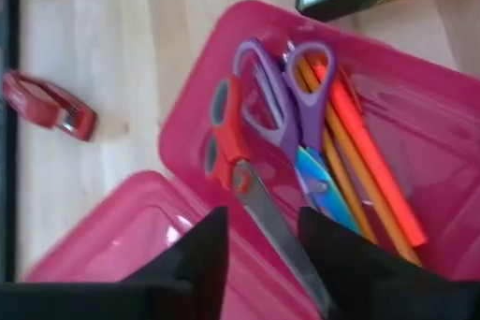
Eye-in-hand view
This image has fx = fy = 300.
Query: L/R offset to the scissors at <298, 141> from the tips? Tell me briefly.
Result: About 2.9 cm right.
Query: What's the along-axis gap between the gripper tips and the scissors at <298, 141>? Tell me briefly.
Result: 9.5 cm forward.
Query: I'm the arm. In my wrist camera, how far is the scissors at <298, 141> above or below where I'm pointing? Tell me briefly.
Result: Just 0.5 cm up.
